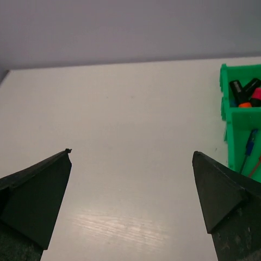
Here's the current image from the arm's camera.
Right now, the thin blue pen at column 250, row 146 is 38 cm from the gripper tips.
